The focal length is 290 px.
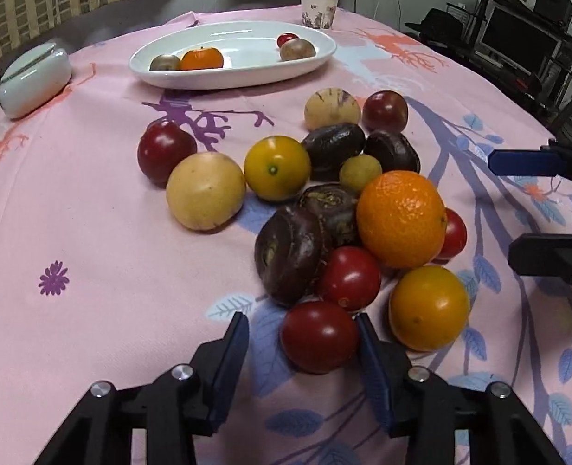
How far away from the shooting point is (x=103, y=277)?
13.5 centimetres

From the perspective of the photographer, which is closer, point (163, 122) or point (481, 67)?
point (163, 122)

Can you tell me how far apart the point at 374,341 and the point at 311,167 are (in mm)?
114

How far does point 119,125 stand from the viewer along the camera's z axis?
216 millimetres

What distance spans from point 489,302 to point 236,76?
259 millimetres

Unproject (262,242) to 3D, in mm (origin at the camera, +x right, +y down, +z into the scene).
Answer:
(-11, 4, 129)

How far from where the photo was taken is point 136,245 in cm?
14.9

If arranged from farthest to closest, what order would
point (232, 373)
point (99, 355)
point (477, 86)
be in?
point (477, 86) > point (99, 355) > point (232, 373)

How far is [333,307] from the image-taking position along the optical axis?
0.108m

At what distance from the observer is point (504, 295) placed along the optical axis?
13.2 cm

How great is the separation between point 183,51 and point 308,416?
43.3cm

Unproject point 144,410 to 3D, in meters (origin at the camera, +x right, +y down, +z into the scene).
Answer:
(-0.040, 0.048, 0.061)

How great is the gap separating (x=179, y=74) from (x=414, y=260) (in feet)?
0.779

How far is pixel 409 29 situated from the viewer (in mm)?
1100

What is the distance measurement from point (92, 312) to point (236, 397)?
89mm

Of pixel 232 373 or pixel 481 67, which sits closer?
pixel 232 373

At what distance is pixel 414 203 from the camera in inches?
4.34

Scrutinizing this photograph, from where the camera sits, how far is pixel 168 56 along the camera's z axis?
0.246 m

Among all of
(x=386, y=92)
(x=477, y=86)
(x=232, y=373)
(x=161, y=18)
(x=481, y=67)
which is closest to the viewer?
(x=232, y=373)

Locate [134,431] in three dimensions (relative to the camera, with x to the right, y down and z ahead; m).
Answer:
(-0.068, 0.085, 0.088)

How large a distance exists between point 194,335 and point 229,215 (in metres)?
0.065

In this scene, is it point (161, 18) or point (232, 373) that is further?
point (161, 18)

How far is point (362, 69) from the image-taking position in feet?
1.036
